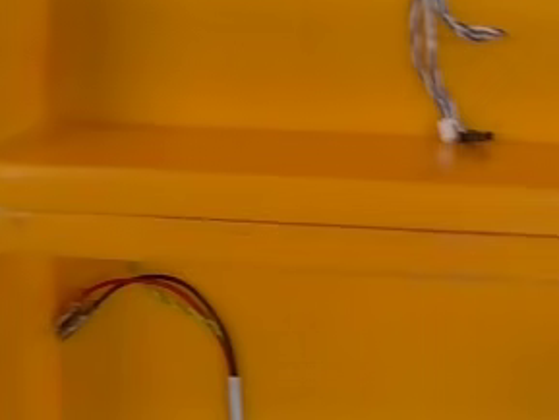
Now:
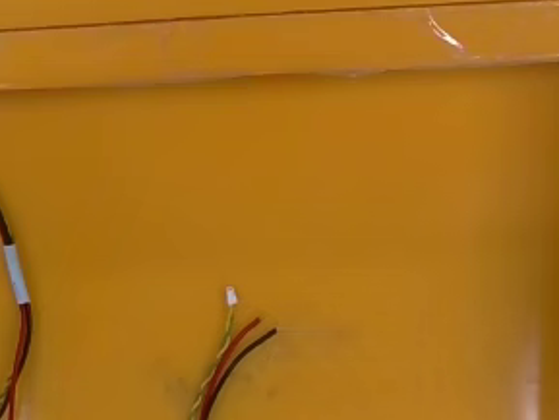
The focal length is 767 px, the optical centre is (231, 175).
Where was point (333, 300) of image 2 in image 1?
out of view
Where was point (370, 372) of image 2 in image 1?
out of view
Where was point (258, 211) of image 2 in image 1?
[455, 371]
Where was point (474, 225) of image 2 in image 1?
out of view
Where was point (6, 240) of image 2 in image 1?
[232, 373]
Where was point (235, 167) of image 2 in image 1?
[441, 331]
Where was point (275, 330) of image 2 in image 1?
out of view
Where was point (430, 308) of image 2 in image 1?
out of view
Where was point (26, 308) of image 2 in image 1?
out of view
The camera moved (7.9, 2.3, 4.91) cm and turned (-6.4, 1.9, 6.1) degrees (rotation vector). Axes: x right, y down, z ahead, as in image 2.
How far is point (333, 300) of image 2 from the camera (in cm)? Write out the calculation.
Same point in image 1: out of view, so can't triangulate
Depth ~ 28.9 cm
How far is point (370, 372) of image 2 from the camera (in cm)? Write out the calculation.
Same point in image 1: out of view, so can't triangulate
Depth ~ 29.9 cm
